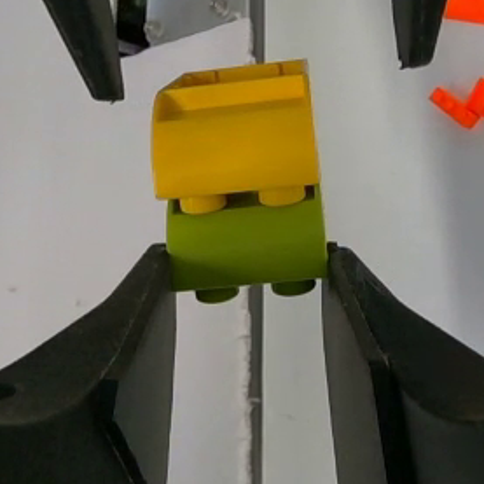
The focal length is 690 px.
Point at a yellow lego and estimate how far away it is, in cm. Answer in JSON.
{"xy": [229, 128], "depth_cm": 13.1}
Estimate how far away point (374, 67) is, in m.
0.367
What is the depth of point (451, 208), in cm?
32.8
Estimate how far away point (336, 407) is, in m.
0.126
